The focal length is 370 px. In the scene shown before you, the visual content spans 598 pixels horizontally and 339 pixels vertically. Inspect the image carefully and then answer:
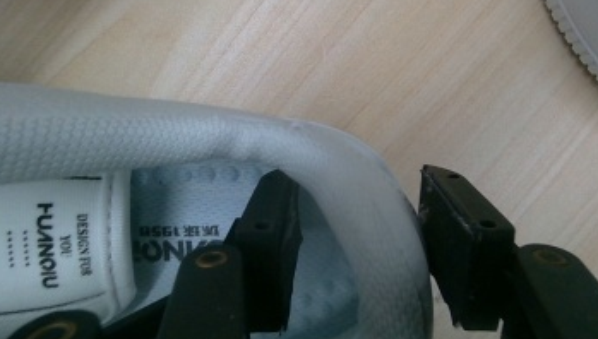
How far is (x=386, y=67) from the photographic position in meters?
0.150

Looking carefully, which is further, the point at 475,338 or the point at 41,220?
the point at 475,338

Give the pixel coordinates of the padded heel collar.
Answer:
(364, 190)

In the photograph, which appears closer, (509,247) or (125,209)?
(509,247)

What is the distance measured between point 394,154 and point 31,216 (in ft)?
0.399

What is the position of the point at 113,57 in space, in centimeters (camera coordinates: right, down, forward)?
(-7.2, -4.4, 14.9)

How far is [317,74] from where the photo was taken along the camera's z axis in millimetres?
150

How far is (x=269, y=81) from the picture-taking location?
15.1cm

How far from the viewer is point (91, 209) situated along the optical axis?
95 mm

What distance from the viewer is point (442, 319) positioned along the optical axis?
161 mm

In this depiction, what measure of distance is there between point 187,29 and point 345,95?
0.067 meters

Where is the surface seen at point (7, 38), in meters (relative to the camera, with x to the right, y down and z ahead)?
(-0.110, -0.050, 0.148)

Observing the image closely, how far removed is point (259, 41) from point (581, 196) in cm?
15.4

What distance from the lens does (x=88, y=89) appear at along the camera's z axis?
15.1cm

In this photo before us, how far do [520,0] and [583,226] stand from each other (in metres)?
0.102

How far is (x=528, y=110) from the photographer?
151mm

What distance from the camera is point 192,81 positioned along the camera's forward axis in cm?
15.0
